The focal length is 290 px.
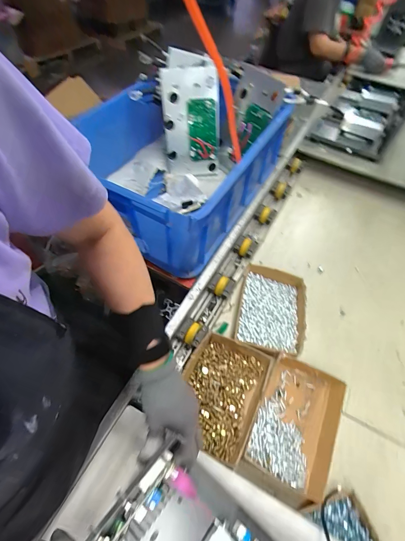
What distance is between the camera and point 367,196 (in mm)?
1012

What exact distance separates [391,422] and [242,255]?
480 millimetres

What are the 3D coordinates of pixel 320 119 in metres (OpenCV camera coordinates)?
(0.467, -0.595, 1.142)

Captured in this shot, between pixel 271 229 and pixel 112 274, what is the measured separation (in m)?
0.64

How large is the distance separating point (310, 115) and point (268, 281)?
0.77 metres

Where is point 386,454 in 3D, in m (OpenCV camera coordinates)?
(0.352, 0.350, 0.553)

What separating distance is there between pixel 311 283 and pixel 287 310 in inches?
5.62

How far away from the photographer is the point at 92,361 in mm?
427

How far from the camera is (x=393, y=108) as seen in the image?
44.59 inches

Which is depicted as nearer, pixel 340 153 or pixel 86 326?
pixel 86 326

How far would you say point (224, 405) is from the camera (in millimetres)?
578

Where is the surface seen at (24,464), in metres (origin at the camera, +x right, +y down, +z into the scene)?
(-0.134, 0.145, 0.217)

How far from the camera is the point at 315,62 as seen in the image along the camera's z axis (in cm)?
163.6

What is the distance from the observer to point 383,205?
975mm

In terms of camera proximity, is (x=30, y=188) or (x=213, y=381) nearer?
(x=30, y=188)

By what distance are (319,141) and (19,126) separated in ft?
3.58

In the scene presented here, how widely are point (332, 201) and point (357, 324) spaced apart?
47.5cm

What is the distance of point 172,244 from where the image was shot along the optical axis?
1.977ft

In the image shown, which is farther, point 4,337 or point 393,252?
point 393,252

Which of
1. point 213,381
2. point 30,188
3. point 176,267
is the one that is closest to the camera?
point 30,188

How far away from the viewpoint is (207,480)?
43.2 cm

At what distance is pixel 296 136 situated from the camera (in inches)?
41.20

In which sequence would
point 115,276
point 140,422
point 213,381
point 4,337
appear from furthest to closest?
point 213,381, point 140,422, point 115,276, point 4,337
